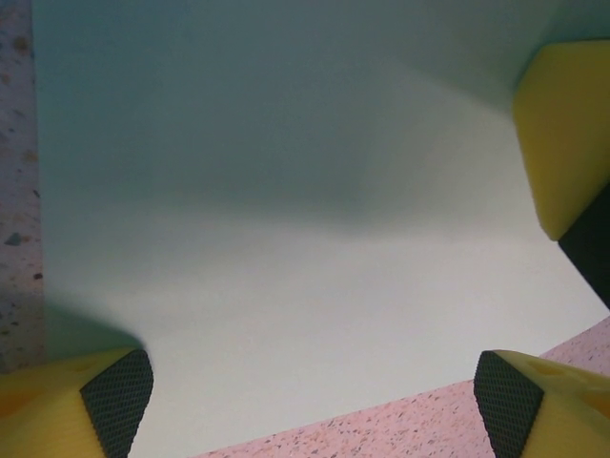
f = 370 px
Measured from the camera, the surface at (x=132, y=61) is 0.065 m away.
Measured point to point, the surface at (x=405, y=436) and the surface at (x=472, y=377) are 0.043 m apart.
From the look of it, the surface at (x=584, y=98) is 0.067 m from the camera.
From where the picture was taken, the surface at (x=405, y=436) is about 0.173 m away.
The surface at (x=551, y=34) lies at roughly 0.107 m from the camera.
When the surface at (x=59, y=213) and the surface at (x=472, y=377) are compared by camera distance, the farther is the surface at (x=472, y=377).
The distance separating the surface at (x=551, y=34) and the surface at (x=584, y=98) is roughly 0.055 m.
